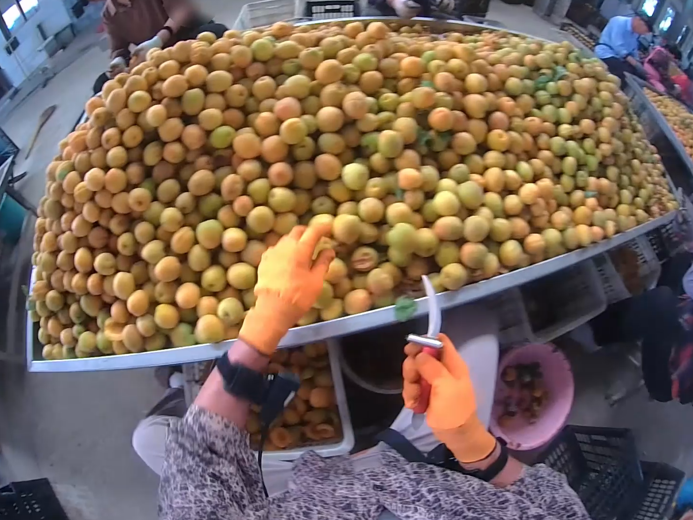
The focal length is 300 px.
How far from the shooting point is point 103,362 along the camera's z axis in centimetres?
38.1

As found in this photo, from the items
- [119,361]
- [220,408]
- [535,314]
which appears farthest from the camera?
[535,314]

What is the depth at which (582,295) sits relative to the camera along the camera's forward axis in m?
0.685

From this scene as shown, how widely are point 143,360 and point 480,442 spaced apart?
0.509 m

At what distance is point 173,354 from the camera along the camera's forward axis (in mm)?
397

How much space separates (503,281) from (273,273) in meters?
0.379

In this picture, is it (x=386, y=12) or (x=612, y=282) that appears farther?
(x=386, y=12)

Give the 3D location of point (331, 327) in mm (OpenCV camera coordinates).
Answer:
(-22, 100, 431)

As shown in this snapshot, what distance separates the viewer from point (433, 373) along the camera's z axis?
11.17 inches

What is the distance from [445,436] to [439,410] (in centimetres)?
3.7

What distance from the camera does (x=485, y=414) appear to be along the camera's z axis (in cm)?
43.9

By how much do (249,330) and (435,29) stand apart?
47.40 inches

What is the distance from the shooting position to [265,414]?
30.9 centimetres

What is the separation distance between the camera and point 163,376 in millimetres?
724

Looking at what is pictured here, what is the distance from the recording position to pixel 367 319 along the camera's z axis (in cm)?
44.2

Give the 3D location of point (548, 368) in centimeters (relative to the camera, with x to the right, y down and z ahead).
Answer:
(63.5, 34.1, 72.9)

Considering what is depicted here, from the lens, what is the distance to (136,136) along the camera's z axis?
0.385m

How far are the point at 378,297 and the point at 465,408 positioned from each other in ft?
0.781

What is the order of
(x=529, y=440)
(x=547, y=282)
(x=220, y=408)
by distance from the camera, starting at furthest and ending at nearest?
(x=547, y=282) > (x=529, y=440) > (x=220, y=408)

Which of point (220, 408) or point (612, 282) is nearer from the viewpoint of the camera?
point (220, 408)

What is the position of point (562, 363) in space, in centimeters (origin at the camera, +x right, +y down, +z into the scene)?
(68.8, 32.6, 71.6)

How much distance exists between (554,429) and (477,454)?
2.309 ft

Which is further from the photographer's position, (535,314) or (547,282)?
(535,314)
